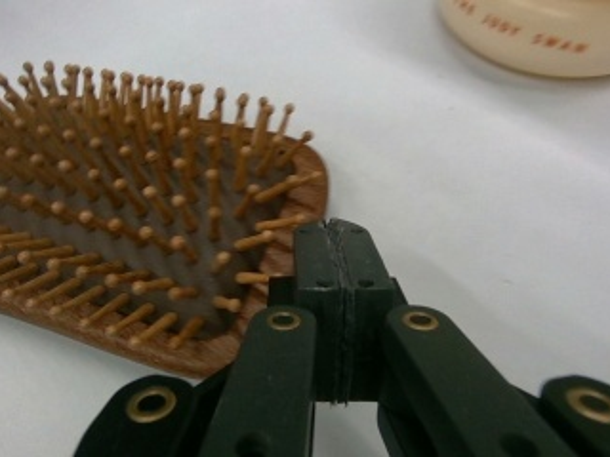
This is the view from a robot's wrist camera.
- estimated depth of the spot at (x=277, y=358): 6.0 cm
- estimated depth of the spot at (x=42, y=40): 20.3 cm
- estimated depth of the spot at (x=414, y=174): 14.9 cm
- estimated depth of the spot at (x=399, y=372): 6.4 cm
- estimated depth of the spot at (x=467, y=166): 14.9 cm
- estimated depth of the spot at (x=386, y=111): 16.6 cm
